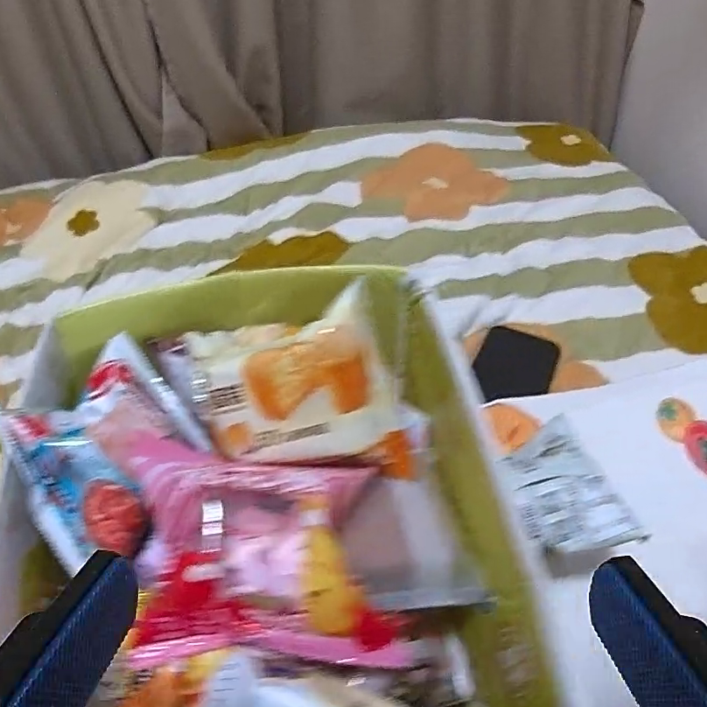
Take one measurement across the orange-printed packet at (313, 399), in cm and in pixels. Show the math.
True size ~ 9.9 cm
Opposite edges: (211, 431), (391, 375)
Apparent size = sqrt((391 - 211)**2 + (431 - 375)**2) = 189 px
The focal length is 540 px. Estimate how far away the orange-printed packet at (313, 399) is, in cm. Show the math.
Depth = focal length * true size / apparent size = 540 * 9.9 / 189 = 28.3 cm
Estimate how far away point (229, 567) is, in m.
0.201
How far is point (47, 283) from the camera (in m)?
0.848
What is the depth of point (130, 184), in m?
0.995
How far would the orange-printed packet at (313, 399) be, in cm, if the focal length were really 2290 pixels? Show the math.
Depth = focal length * true size / apparent size = 2290 * 9.9 / 189 = 120.0 cm
